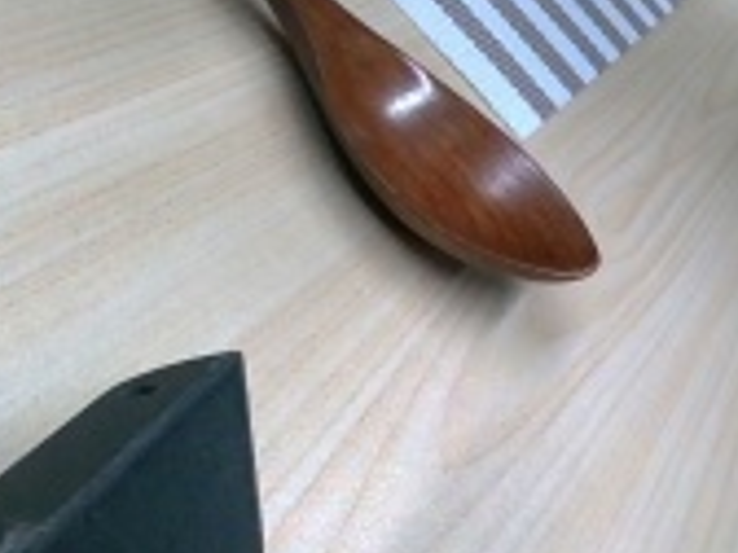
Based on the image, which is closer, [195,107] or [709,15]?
[195,107]

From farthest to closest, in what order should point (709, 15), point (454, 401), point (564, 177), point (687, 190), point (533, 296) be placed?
1. point (709, 15)
2. point (687, 190)
3. point (564, 177)
4. point (533, 296)
5. point (454, 401)

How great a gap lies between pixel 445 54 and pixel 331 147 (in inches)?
2.20

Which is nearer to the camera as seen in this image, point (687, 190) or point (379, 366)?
point (379, 366)

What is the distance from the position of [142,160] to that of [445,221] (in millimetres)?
52

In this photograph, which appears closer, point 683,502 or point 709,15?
point 683,502

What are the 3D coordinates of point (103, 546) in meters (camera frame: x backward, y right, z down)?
(-0.072, -0.018, 0.019)

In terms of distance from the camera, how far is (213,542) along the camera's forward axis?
3.59 inches

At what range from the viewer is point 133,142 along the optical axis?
164 mm

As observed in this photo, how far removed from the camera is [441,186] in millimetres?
184

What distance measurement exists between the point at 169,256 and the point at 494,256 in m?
0.058

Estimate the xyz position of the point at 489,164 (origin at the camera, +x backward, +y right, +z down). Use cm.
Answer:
(-19.4, 2.5, -2.3)

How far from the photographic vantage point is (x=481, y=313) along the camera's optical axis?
18.7 centimetres

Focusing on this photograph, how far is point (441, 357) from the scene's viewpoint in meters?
0.174

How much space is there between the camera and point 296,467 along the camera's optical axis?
0.145 metres

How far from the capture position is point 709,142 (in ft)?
0.965

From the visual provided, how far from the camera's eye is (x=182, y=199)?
16.2cm

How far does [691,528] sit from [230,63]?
0.128 meters

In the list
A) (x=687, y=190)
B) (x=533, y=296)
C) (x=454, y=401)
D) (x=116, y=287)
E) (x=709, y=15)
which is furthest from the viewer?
(x=709, y=15)

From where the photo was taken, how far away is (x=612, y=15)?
302mm

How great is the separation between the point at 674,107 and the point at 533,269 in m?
0.140

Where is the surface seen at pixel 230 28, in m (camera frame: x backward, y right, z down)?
(-0.192, -0.024, -0.046)

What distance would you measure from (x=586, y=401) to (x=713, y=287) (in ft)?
0.257
